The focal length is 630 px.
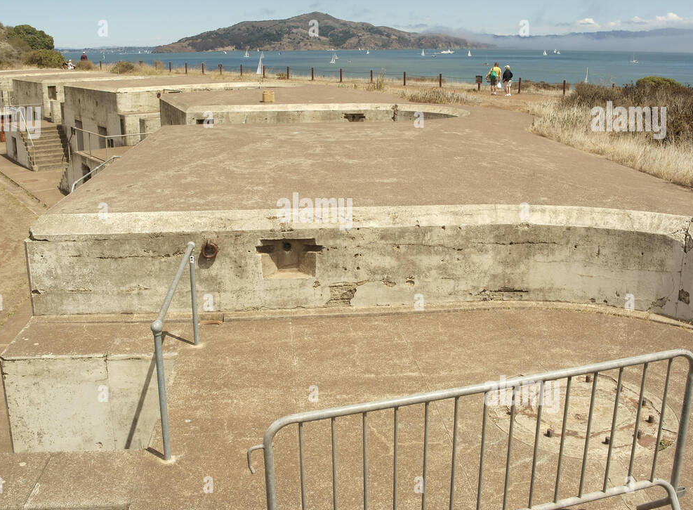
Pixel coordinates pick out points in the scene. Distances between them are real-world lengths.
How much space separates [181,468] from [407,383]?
196 cm

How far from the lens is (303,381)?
5.17 meters

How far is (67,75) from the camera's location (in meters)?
32.5

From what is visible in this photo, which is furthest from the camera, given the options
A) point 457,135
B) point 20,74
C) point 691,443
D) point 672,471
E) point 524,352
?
point 20,74

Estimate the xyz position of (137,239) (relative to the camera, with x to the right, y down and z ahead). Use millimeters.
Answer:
(-2035, -148, 6051)

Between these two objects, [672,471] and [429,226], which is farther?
[429,226]

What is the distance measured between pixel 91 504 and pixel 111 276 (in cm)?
290

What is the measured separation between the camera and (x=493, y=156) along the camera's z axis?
9839 mm

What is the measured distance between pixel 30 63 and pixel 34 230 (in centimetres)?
5222

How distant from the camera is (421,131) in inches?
487

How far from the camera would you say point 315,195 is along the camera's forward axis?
7114 mm

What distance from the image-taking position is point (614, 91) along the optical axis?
60.1 feet

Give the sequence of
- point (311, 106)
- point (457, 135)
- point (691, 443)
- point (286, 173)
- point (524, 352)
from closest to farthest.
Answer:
point (691, 443)
point (524, 352)
point (286, 173)
point (457, 135)
point (311, 106)

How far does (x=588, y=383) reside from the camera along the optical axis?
5439 mm

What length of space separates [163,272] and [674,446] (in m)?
4.53

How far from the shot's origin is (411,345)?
579 centimetres

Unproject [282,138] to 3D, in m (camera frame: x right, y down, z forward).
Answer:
(-1.15, -2.09, 11.19)

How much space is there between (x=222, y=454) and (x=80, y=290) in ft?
9.17

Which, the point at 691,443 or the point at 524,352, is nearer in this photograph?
the point at 691,443

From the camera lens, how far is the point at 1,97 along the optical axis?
110 ft

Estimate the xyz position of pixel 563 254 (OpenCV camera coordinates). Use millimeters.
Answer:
(2250, -6, 6675)

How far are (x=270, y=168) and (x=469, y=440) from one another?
204 inches

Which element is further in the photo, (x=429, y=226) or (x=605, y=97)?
(x=605, y=97)
